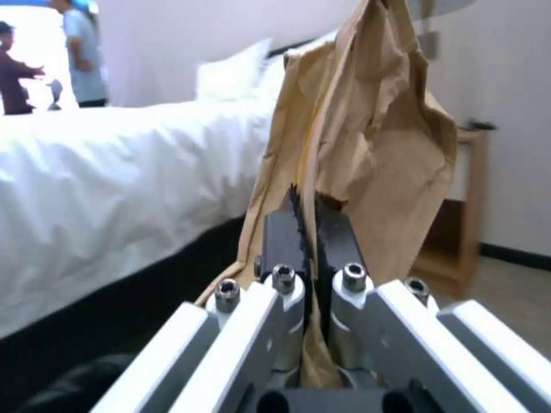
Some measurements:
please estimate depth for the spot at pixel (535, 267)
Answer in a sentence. The depth at the spot at pixel (535, 267) is 1.132 m.
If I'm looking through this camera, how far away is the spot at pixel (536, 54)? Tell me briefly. The spot at pixel (536, 54) sits 1.059 m from the camera.
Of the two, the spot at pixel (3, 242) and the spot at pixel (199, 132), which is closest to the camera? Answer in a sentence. Between the spot at pixel (199, 132) and the spot at pixel (3, 242), the nearer to the camera turns out to be the spot at pixel (3, 242).
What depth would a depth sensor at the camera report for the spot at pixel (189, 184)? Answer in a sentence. The camera is separated from the spot at pixel (189, 184) by 0.634 m.
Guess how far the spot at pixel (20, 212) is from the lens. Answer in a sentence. From the lens, the spot at pixel (20, 212) is about 0.436 m away.
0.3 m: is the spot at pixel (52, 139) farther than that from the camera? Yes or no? yes
